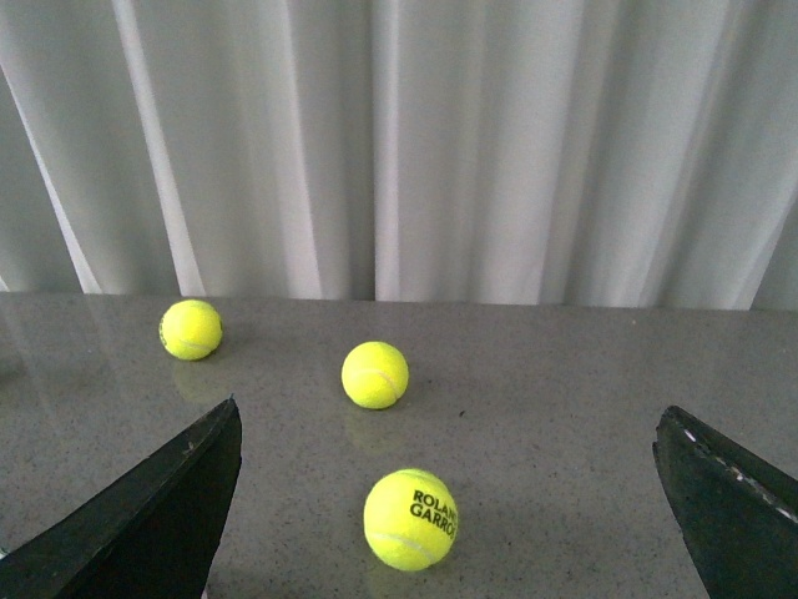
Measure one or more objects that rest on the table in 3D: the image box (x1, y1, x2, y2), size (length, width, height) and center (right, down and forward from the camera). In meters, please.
1. yellow tennis ball: [364, 469, 459, 572], [0.063, 0.046, 0.065], [0.009, 0.165, 0.349] m

